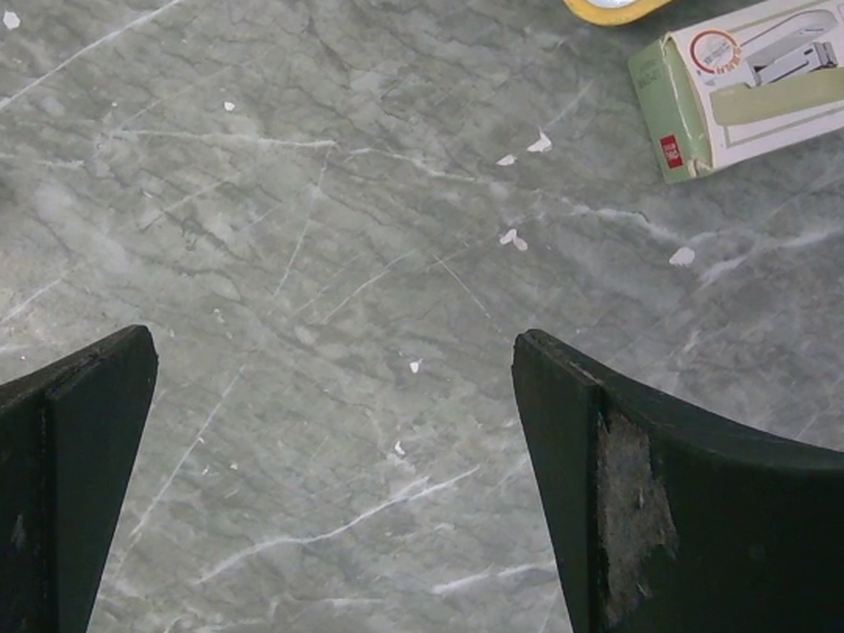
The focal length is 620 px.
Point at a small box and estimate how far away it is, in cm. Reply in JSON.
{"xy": [738, 86], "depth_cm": 22.0}
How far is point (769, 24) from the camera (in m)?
0.221
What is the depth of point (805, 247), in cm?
26.1
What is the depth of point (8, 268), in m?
0.258
